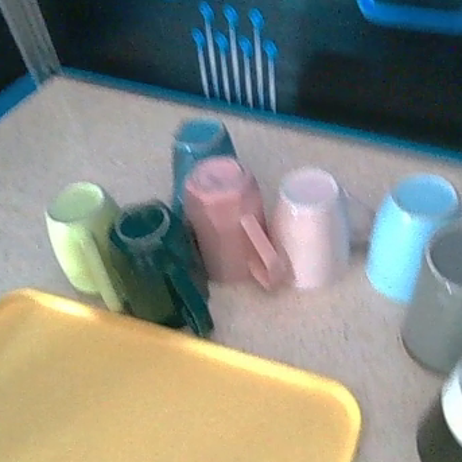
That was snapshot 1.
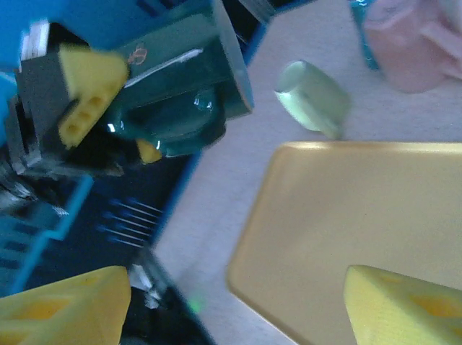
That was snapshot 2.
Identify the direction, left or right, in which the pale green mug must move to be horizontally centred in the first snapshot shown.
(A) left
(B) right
(B) right

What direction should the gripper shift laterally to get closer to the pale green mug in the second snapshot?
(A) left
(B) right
(B) right

